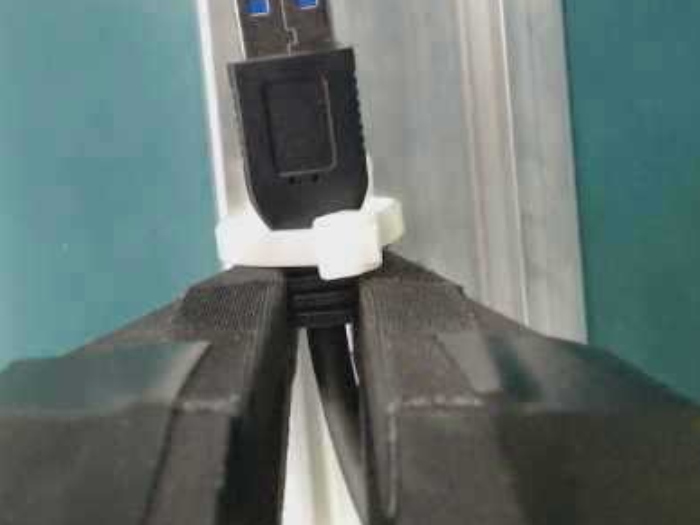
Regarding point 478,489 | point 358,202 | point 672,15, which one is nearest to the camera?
point 478,489

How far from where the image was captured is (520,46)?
19.8 cm

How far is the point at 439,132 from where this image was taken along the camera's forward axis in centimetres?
19.8

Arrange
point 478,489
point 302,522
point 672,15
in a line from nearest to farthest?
point 478,489 < point 302,522 < point 672,15

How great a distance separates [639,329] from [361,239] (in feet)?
0.33

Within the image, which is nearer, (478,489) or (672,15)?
(478,489)

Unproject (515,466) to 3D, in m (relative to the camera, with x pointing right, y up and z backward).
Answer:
(0.011, -0.013, -0.078)

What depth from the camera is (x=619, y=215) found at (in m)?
0.23

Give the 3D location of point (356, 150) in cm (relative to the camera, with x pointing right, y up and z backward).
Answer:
(0.1, 1.4, -14.7)

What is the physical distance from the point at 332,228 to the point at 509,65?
0.07 m

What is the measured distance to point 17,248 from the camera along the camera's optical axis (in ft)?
0.69

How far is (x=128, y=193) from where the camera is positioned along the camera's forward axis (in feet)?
0.70

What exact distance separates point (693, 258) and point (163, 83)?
0.11 metres

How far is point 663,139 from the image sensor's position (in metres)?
0.23

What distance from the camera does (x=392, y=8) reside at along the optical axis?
197 mm

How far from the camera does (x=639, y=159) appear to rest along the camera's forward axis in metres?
0.23

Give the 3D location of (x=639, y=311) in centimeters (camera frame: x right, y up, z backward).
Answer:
(5.6, -0.9, -22.7)

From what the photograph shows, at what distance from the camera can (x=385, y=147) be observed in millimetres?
198

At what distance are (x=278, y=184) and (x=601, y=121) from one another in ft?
0.32

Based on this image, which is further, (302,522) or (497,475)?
(302,522)

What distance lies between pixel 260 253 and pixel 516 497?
7.9 centimetres

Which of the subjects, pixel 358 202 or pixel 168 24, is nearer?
pixel 358 202

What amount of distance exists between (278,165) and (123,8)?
77 millimetres
